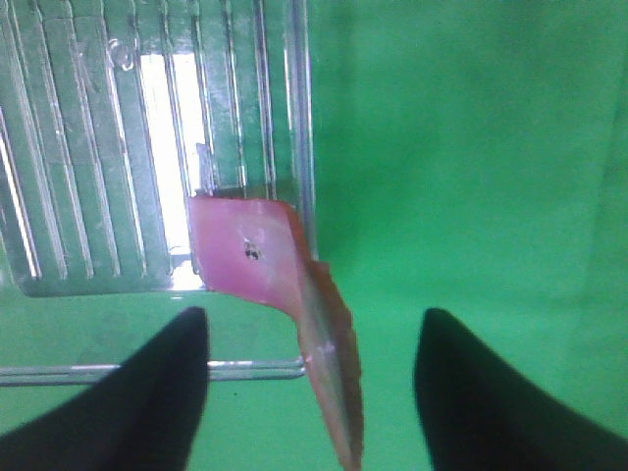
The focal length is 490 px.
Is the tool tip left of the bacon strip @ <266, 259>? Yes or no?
no
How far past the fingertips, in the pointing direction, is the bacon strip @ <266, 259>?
roughly 2.6 inches
